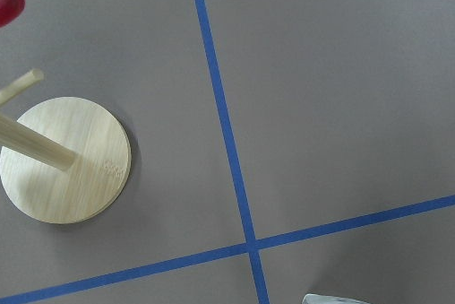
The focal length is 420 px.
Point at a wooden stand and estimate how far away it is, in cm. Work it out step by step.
Location: (64, 160)
Edge pixels: (60, 98), (69, 222)
Apparent size = √((69 - 60)² + (222 - 98)²) = 124 px
Physical size ≈ 12.7 cm
Depth = focal length × physical size / apparent size = 420 × 12.7 / 124 = 43.0 cm
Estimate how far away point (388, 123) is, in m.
0.436
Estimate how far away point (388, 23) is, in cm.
45.2
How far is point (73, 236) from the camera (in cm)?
41.3
